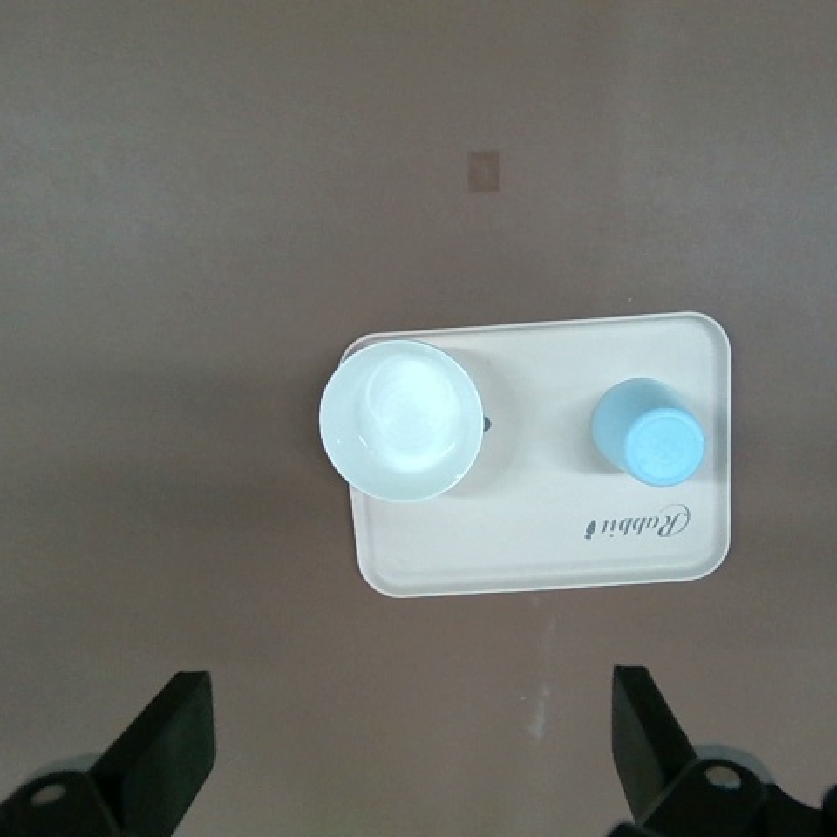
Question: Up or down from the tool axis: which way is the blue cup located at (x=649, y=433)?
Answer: In gripper coordinates, pointing straight at the blue cup located at (x=649, y=433) requires the gripper to move up.

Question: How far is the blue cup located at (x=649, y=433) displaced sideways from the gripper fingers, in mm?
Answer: Centering the tool tip on the blue cup located at (x=649, y=433) calls for a sideways translation of 137 millimeters to the right.

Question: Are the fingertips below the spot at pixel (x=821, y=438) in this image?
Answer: Yes.

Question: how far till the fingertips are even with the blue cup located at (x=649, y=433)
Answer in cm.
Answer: The fingertips would come level with the blue cup located at (x=649, y=433) after a forward move of 29.2 centimeters.

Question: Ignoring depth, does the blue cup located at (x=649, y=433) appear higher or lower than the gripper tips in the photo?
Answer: The blue cup located at (x=649, y=433) is higher in the photo.

